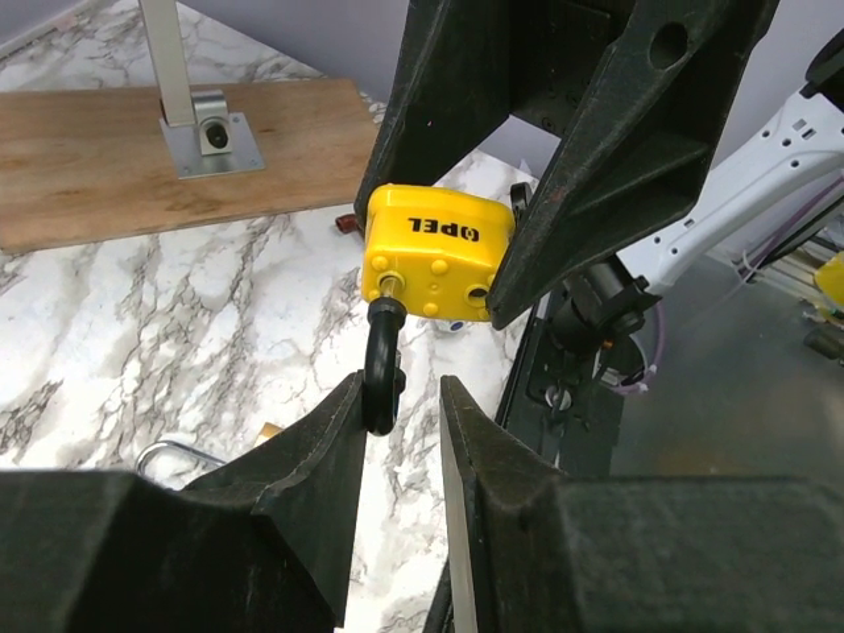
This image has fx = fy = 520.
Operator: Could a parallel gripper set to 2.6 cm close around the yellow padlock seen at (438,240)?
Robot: No
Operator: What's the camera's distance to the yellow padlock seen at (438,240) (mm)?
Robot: Roughly 150 mm.
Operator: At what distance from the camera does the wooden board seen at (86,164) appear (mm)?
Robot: Close to 557 mm.
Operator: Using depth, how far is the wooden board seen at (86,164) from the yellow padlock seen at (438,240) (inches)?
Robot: About 22.6 in.
